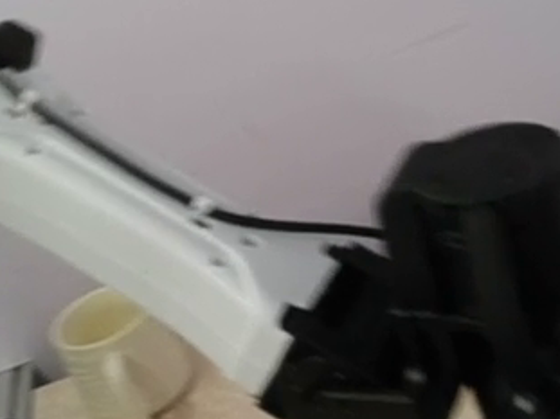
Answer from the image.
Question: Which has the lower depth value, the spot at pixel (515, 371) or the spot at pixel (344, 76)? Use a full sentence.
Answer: Of the spot at pixel (515, 371) and the spot at pixel (344, 76), the shallower in depth is the spot at pixel (515, 371).

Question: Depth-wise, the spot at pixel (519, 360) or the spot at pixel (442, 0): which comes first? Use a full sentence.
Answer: Of the spot at pixel (442, 0) and the spot at pixel (519, 360), the one nearer the lens is the spot at pixel (519, 360).

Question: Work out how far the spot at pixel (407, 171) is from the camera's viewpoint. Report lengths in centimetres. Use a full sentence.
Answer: Seen from the camera, the spot at pixel (407, 171) lies at a depth of 32.7 cm.

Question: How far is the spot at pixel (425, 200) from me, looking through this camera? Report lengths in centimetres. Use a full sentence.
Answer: As far as I can tell, the spot at pixel (425, 200) is 30.9 cm from the camera.

